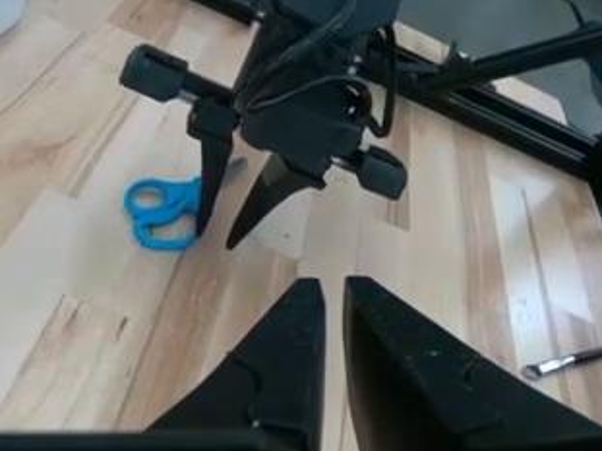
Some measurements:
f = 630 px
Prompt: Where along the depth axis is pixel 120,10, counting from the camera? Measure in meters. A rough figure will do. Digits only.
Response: 0.57

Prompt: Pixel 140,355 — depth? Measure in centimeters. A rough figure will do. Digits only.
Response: 35

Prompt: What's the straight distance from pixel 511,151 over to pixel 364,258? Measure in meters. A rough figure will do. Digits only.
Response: 0.31

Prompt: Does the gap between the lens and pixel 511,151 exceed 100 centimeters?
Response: No

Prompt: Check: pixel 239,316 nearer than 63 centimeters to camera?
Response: Yes

